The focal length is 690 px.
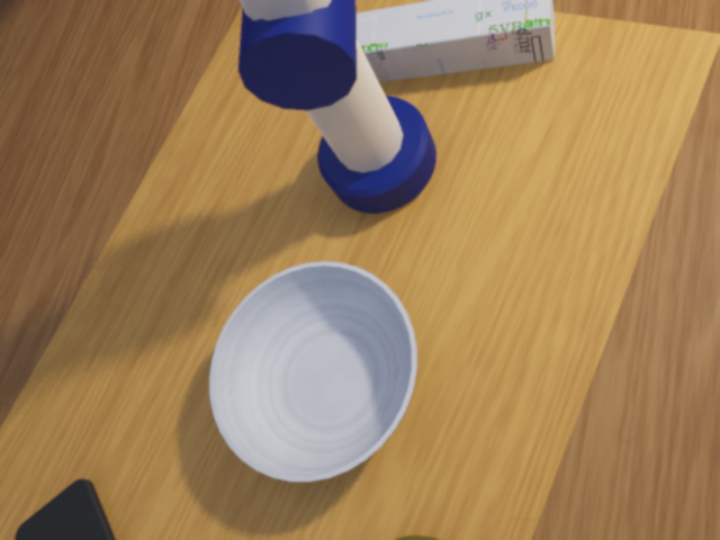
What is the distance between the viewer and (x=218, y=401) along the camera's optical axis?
460mm

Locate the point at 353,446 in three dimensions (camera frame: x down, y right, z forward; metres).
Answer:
(0.113, -0.004, 0.443)

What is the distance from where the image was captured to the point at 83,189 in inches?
25.01

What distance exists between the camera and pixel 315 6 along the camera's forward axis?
1.171 feet

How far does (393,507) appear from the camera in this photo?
1.426 ft

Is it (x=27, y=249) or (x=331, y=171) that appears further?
(x=27, y=249)

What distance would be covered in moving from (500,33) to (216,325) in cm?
30.2

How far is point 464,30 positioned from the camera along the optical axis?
508 millimetres

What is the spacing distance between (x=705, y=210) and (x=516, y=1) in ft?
0.66

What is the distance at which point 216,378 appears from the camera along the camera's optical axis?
0.47 metres

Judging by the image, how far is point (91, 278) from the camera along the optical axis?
590 mm

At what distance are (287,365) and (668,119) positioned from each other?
31.4 centimetres

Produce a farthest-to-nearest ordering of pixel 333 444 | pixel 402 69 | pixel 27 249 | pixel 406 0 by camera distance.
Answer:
1. pixel 27 249
2. pixel 406 0
3. pixel 402 69
4. pixel 333 444

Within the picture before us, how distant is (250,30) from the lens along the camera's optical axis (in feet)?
1.20

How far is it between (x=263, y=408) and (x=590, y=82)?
33.1cm

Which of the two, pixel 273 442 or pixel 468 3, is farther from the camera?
pixel 468 3

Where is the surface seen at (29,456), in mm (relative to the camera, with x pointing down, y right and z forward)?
(147, -260, 542)

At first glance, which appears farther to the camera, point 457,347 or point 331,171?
point 331,171

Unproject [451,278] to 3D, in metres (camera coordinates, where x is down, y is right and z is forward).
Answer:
(0.006, 0.064, 0.480)

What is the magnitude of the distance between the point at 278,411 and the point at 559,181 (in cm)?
25.3

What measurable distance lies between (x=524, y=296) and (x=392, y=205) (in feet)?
0.39

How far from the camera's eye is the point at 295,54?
0.36 meters

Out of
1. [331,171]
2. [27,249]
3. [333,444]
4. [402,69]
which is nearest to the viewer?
[333,444]
